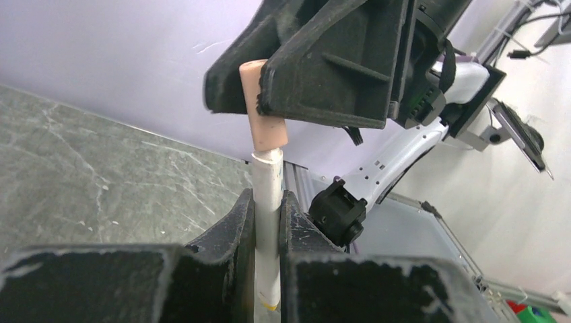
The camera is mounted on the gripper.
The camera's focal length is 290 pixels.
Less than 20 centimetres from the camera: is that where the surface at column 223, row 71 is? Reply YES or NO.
YES

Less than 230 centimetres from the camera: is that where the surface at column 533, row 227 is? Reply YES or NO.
YES

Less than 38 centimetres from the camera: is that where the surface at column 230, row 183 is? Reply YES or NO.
NO

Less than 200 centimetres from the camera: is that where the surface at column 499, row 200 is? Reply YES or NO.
YES

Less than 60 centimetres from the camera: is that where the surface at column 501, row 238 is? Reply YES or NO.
NO

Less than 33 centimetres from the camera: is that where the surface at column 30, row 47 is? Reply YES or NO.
NO

